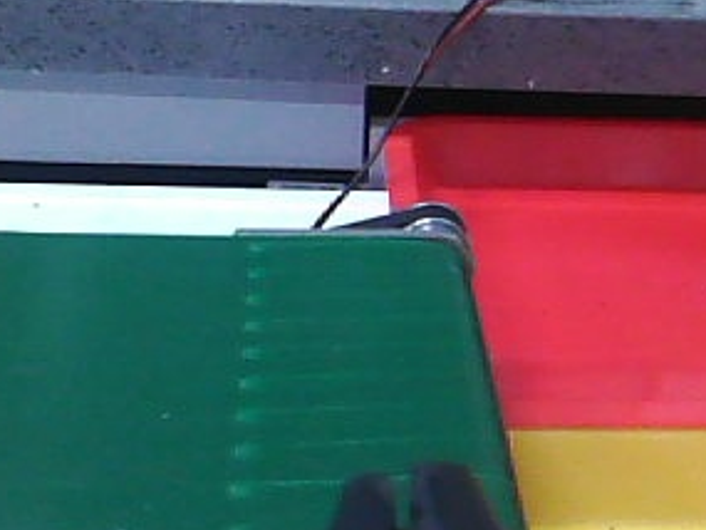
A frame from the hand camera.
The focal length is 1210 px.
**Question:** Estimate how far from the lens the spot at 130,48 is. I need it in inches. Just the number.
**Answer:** 22.0

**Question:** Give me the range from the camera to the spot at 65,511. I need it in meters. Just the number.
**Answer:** 0.284

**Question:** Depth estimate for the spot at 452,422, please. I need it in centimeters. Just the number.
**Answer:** 31.5

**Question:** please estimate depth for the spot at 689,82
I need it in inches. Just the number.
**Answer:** 22.1

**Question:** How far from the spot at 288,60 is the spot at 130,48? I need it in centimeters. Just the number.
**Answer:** 7.2

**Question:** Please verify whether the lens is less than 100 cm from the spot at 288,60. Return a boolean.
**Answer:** True

